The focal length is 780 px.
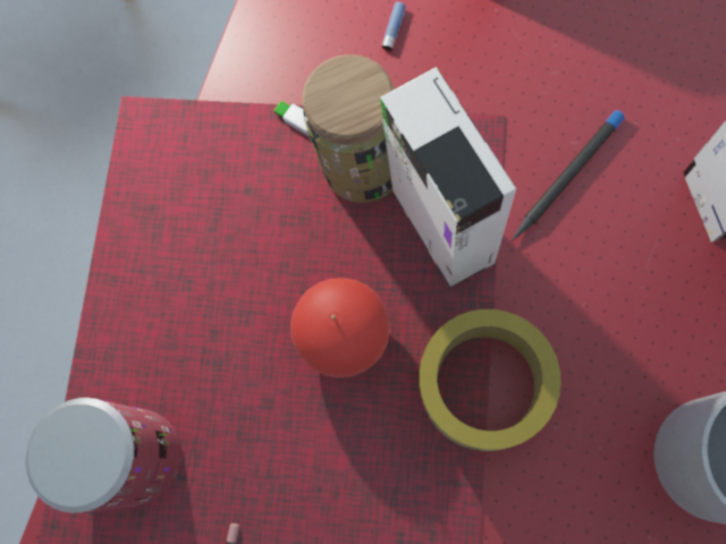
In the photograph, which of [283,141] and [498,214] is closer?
[498,214]

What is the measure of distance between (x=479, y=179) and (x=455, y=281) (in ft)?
0.532

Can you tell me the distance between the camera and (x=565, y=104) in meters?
0.663

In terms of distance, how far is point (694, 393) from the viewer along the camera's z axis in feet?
1.954

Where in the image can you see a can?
(101, 456)

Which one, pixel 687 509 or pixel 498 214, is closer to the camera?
pixel 498 214

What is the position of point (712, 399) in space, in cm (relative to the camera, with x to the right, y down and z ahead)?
(23.2, 8.5, 51.6)

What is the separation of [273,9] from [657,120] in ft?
1.153

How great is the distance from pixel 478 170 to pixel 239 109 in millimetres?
293

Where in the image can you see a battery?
[394,26]

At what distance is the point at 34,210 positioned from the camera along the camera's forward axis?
1.634 m

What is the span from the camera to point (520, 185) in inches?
25.56

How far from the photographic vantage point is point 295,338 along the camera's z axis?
0.579 meters

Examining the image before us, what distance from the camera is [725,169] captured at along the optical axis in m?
0.565

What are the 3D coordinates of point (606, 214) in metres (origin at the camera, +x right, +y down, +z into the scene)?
(0.199, -0.047, 0.636)

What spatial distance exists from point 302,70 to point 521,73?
19.2 cm

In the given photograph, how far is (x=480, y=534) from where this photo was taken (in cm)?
58.4

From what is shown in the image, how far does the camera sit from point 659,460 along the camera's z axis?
0.573 m

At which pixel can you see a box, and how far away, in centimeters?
(446, 177), 47.0 centimeters

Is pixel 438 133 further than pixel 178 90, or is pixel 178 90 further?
pixel 178 90
